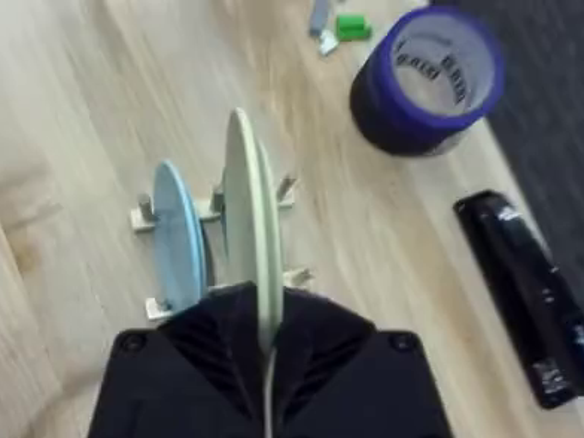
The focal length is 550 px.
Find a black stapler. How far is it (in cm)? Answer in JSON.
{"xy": [525, 298], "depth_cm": 42.7}
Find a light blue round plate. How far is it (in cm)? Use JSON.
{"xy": [176, 236], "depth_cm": 34.8}
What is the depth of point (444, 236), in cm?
45.7
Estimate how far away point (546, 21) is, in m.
1.550
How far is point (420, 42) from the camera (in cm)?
43.9
